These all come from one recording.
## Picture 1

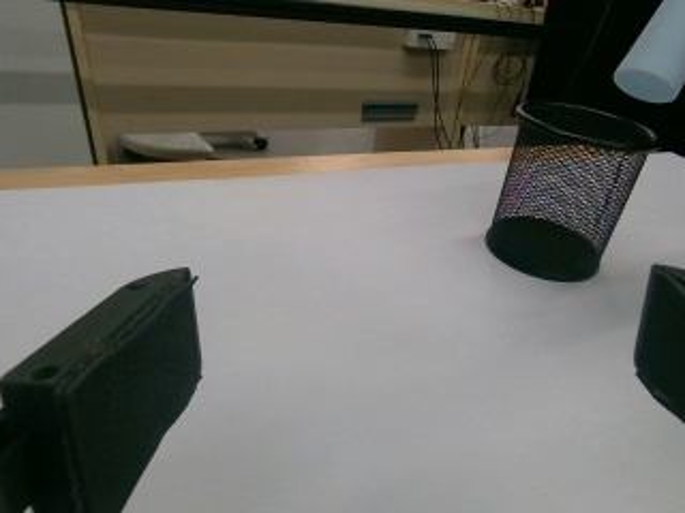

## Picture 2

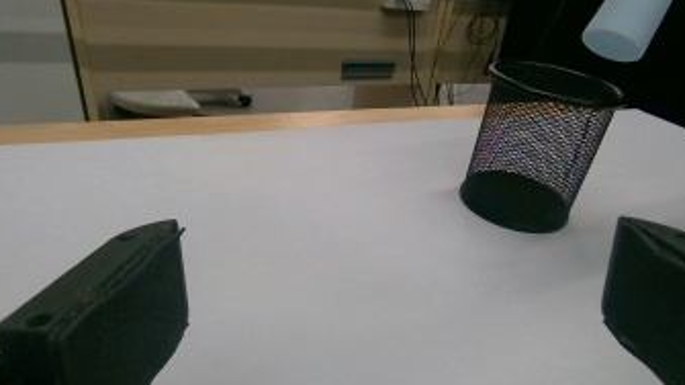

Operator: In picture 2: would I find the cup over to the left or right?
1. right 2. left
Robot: 1
